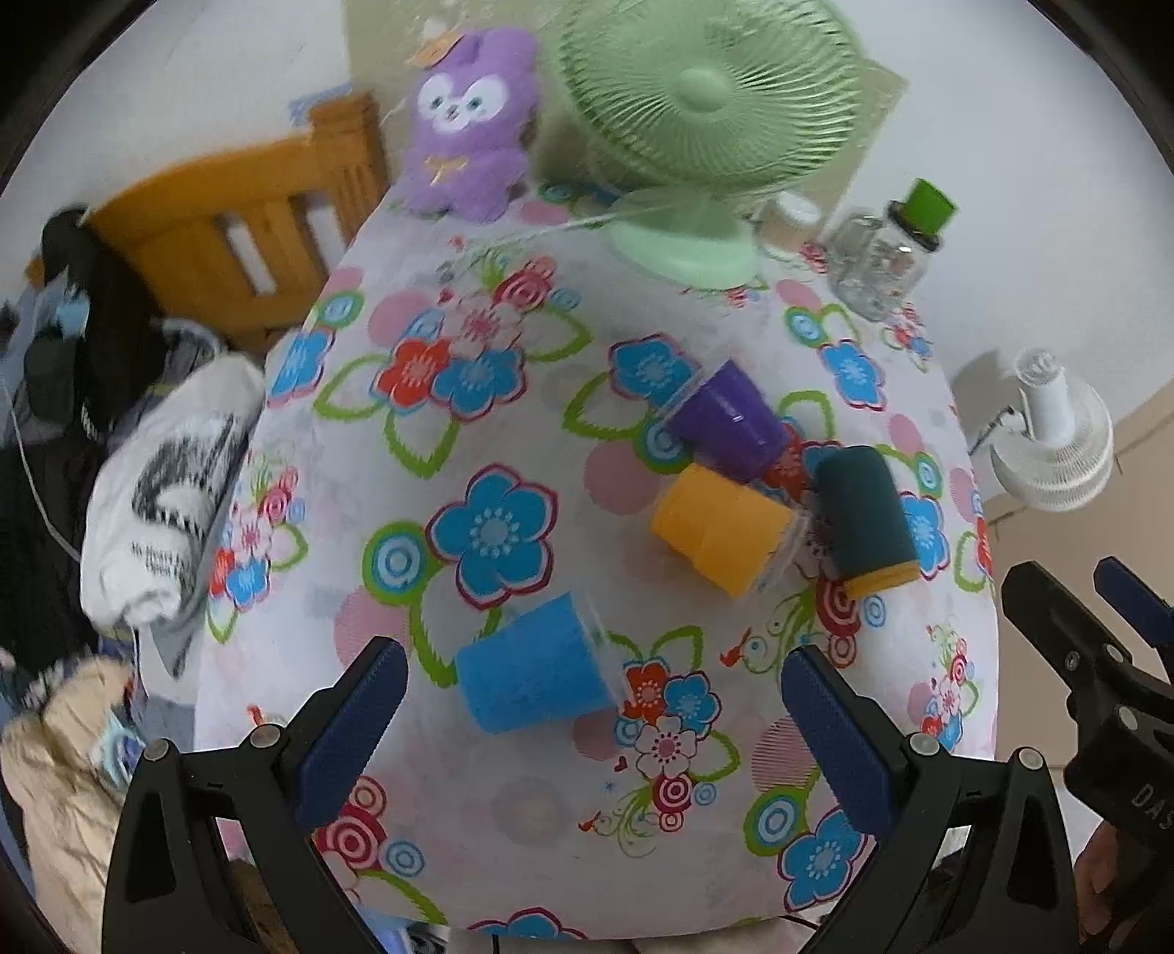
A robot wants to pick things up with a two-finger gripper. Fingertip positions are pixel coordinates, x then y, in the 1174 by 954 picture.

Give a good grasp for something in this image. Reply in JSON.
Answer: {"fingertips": [[447, 694], [606, 644]]}

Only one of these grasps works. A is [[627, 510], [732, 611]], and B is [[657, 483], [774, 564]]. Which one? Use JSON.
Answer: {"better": "B", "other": "slips"}

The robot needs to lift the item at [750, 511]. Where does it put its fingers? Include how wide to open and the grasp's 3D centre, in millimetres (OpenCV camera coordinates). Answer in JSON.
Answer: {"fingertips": [[684, 585], [750, 478]], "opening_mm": 86, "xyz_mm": [78, 11, 267]}

